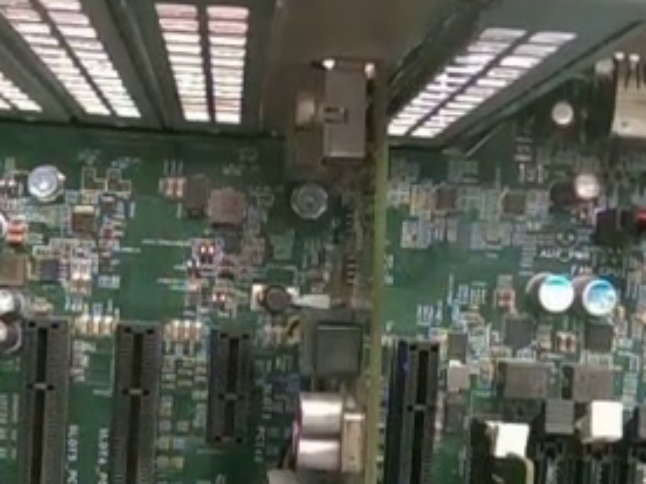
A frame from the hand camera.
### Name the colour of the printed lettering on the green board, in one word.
White

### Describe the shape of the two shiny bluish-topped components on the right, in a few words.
Short round cylinders

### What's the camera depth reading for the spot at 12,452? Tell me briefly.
Depth: 19.8 centimeters.

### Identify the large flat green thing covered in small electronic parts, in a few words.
A circuit board

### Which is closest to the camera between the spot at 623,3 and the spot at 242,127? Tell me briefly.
The spot at 623,3 is closer.

